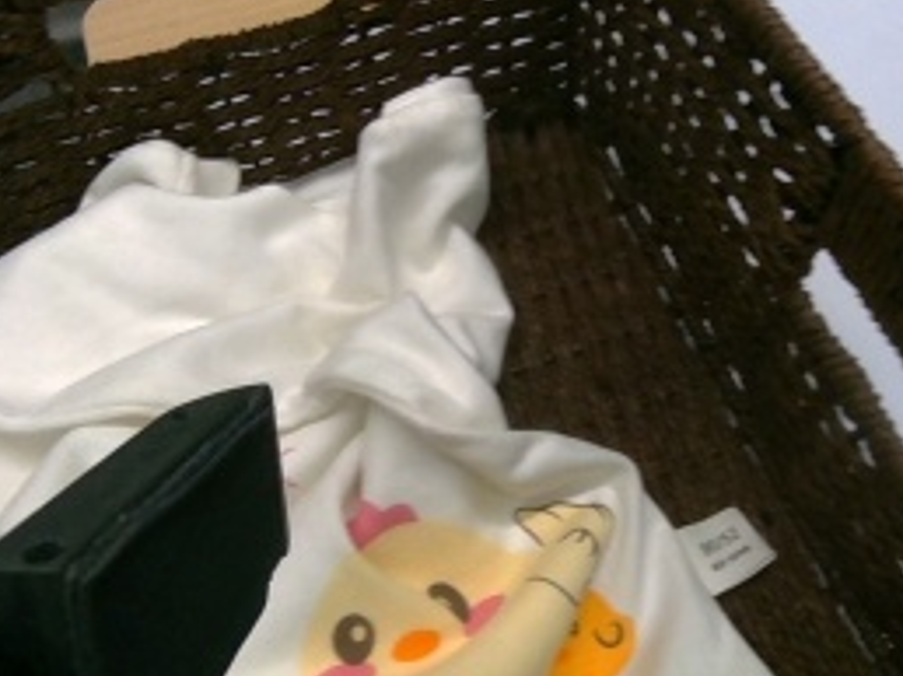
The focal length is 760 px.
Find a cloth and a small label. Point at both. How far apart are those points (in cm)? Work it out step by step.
Cloth: pixel (484, 544), depth ≈ 20.8 cm
Small label: pixel (722, 541), depth ≈ 22.4 cm
Gap in the image plane ≈ 6.9 cm
Depth gap = 22.4 - 20.8 = 1.6 cm
Straight-line distance = sqrt(gap in the image plane^2 + depth gap^2) = sqrt(6.9^2 + 1.6^2) = 7.1 cm
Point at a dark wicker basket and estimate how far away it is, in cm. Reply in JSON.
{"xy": [694, 166], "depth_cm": 22.3}
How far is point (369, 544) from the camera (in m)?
0.194
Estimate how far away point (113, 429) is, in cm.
20.4
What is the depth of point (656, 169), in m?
0.251
